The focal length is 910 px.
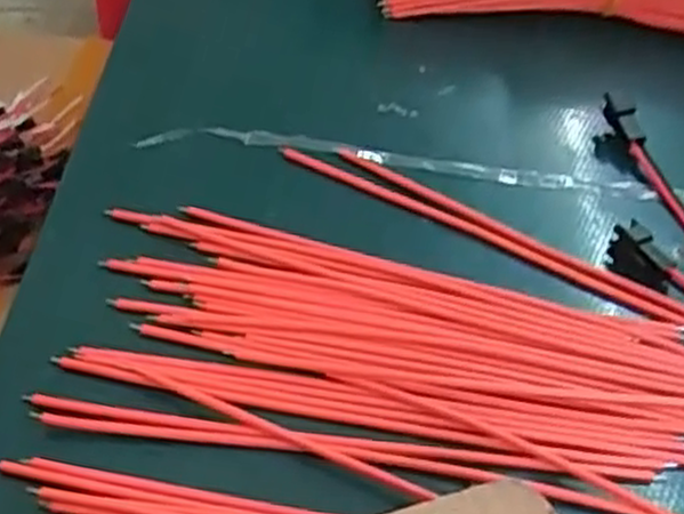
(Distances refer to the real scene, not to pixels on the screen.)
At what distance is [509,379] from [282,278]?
0.07 meters

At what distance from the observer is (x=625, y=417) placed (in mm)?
210

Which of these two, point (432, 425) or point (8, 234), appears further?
point (8, 234)

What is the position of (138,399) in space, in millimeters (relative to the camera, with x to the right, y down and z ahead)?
(-48, 34, 214)

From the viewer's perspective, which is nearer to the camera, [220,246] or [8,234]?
[220,246]

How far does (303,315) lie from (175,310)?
0.108ft

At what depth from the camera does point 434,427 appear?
0.21 m

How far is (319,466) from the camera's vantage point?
0.669 feet

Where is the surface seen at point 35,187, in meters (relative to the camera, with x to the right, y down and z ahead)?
(-0.235, -0.053, 0.691)

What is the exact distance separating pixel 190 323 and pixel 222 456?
0.04m

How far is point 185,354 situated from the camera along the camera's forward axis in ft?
0.73

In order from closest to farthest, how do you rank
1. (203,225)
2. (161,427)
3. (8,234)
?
1. (161,427)
2. (203,225)
3. (8,234)

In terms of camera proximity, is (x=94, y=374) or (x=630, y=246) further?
(x=630, y=246)

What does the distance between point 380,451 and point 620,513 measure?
0.175 feet

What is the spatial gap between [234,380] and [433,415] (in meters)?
0.05

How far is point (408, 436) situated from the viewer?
0.21m

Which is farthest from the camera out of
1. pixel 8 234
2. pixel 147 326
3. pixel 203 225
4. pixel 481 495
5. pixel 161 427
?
pixel 8 234

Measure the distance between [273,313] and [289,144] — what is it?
6.9 centimetres

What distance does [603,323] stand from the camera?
0.751 ft

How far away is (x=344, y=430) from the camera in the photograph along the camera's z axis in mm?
208

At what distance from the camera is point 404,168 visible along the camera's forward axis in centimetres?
27.2

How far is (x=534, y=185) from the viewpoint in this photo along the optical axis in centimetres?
27.0

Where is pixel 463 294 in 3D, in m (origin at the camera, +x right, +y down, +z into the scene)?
(0.031, 0.010, 0.233)
